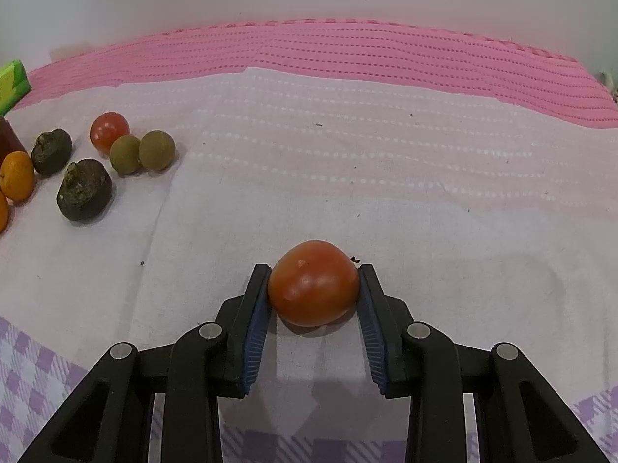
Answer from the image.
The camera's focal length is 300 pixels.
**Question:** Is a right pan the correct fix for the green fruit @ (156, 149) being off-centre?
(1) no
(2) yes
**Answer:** 1

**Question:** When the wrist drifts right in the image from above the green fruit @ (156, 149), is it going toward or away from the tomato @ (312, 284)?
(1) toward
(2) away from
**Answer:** 1

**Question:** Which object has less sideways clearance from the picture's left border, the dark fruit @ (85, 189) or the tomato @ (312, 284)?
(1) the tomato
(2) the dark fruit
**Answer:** 2

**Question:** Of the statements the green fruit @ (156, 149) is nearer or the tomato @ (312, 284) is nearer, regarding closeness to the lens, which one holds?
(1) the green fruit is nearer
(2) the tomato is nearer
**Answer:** 2

